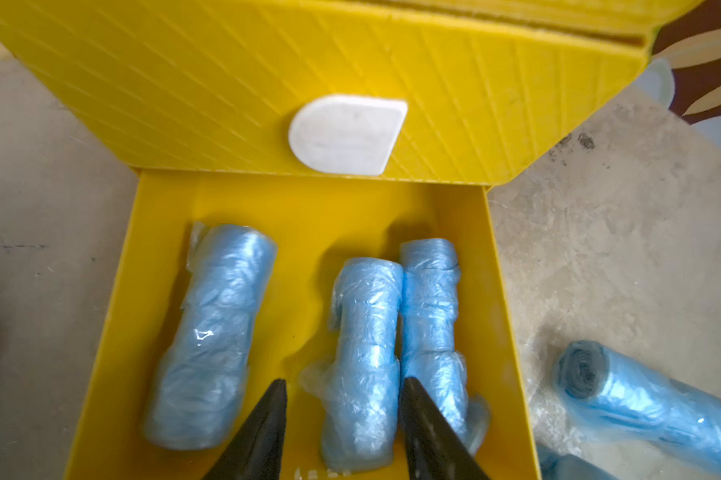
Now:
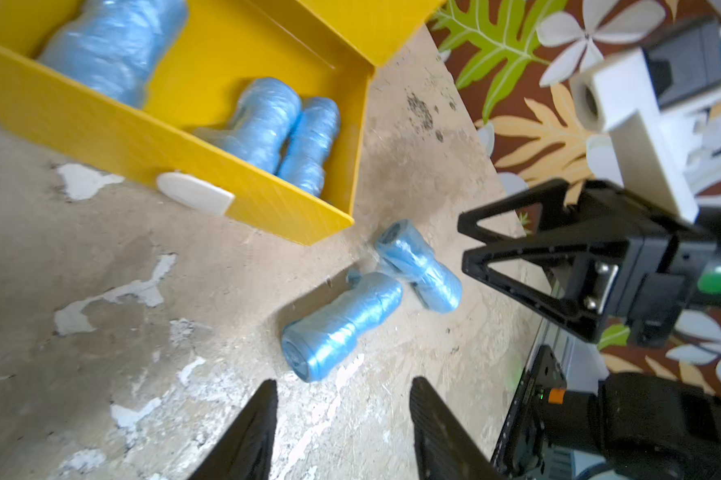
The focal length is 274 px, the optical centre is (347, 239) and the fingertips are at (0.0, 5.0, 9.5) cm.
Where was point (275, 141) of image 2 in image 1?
[387, 354]
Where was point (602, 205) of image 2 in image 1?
out of view
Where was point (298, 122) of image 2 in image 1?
[405, 292]
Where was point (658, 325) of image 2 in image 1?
out of view
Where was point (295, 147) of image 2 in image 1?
[412, 335]
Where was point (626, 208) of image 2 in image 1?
out of view
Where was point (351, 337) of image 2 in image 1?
out of view
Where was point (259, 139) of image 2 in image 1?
[368, 370]
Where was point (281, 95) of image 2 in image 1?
[376, 284]
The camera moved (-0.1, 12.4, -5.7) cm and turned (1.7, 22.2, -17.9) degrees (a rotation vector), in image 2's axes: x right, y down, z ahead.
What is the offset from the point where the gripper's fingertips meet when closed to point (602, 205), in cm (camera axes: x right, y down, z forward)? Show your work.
Match in image 1: out of view, so can't triangulate
Estimated depth: about 16.4 cm
Right of the camera = (x - centre x) * depth / focal length = (602 - 347) * 16.4 / 274 = 15.3 cm
Down from the camera = (y - centre y) * depth / focal length = (205 - 239) * 16.4 / 274 = -2.0 cm
Offset = (right, down, depth) - fingertips = (15.3, -2.0, 16.4) - (0.0, 5.0, 9.5) = (15.3, -7.0, 6.9) cm
If I closed now, would that point be between the fingertips? no
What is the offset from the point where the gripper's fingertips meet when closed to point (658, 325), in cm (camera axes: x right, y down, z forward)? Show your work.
Match in image 1: out of view, so can't triangulate
Estimated depth: about 14.3 cm
Right of the camera: about 16.3 cm
Down from the camera: about 4.3 cm
Offset = (right, down, depth) - fingertips = (16.3, 4.3, 14.3) - (0.0, 5.0, 9.5) = (16.3, -0.7, 4.8) cm
If I closed now, would that point be between the fingertips? no
